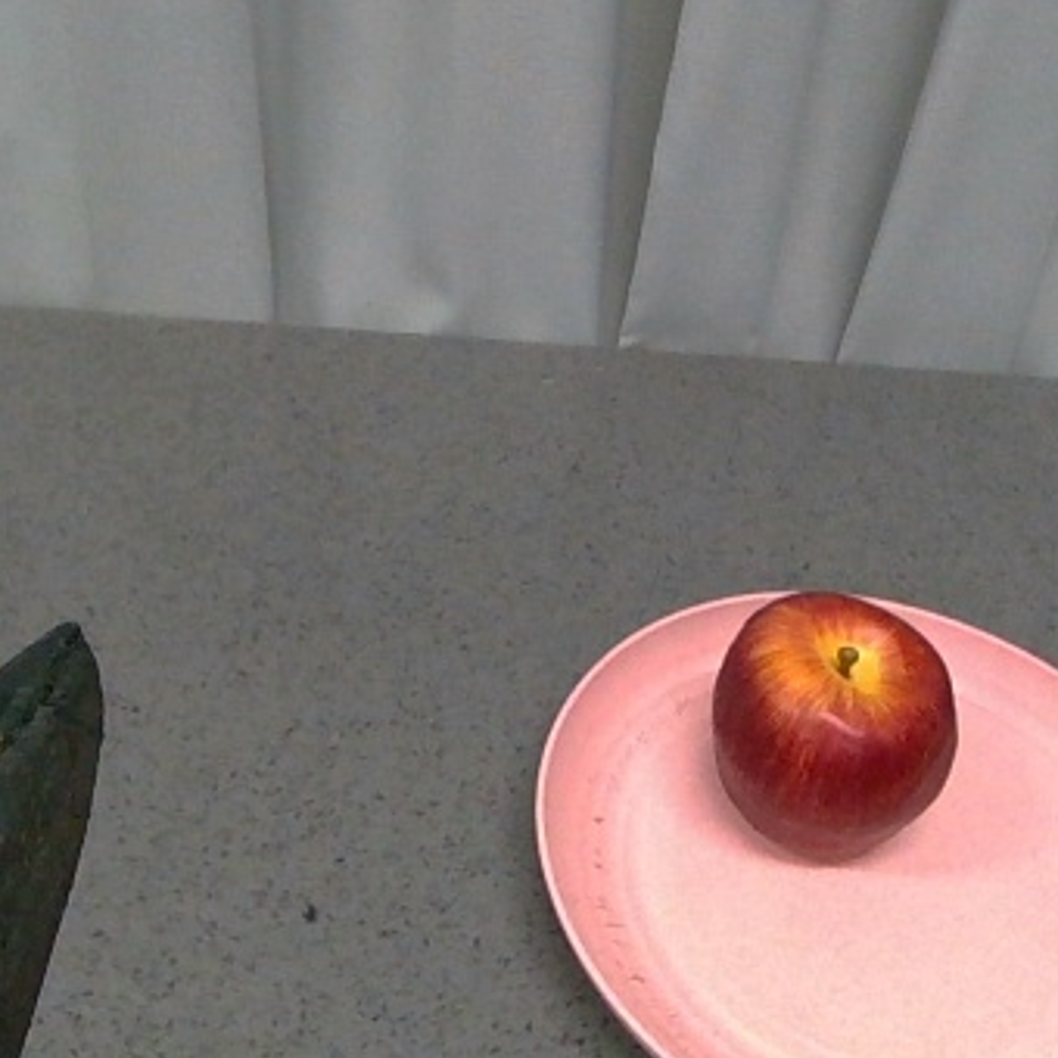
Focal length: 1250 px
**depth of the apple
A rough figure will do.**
15 inches

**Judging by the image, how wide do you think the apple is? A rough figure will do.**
3 inches

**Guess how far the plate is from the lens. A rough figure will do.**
15 inches

